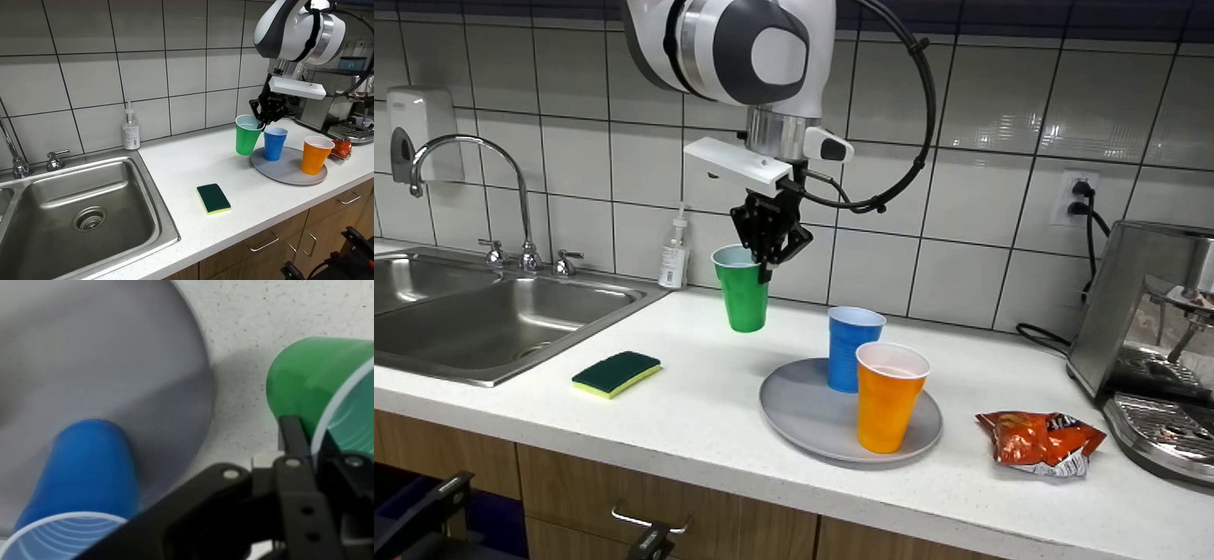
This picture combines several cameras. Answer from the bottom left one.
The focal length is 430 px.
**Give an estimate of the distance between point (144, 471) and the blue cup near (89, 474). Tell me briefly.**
approx 9.9 centimetres

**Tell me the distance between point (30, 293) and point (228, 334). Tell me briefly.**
~14.1 centimetres

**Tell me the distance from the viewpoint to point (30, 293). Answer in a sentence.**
The depth is 29.3 centimetres.

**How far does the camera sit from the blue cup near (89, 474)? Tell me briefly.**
About 27.3 centimetres from the camera.

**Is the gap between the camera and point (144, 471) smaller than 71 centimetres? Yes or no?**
Yes.

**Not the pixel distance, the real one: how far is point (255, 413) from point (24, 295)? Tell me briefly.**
roughly 19.5 centimetres

